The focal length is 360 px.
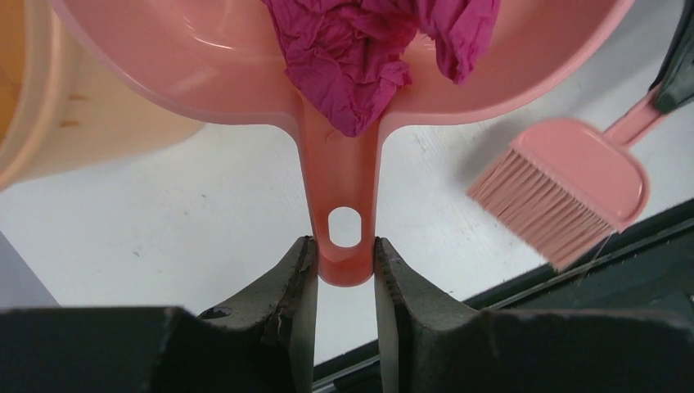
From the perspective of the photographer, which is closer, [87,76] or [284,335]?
[284,335]

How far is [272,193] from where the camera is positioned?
0.433m

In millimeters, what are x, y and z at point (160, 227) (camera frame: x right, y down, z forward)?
(-252, 36, 465)

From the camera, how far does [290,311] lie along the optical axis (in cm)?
7.4

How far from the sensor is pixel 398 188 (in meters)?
0.412

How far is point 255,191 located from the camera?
435 mm

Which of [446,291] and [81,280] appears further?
[81,280]

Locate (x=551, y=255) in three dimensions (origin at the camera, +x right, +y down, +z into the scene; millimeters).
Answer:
(187, 52, 332)

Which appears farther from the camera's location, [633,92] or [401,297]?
[633,92]

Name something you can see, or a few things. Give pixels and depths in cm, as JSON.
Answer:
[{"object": "magenta wad", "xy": [360, 58], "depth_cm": 10.9}, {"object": "bucket", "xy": [49, 123], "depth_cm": 18.7}, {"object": "pink dustpan", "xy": [344, 189], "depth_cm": 12.8}]

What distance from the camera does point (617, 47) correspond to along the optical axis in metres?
0.347

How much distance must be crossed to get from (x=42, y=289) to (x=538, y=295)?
68.4 centimetres

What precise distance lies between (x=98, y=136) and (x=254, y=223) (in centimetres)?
22.6

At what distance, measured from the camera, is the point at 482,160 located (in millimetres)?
391

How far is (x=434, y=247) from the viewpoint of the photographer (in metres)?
0.424

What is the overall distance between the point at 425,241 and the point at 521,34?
1.062 feet

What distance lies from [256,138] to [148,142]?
0.125 meters

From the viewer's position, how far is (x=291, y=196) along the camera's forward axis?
43.1 cm
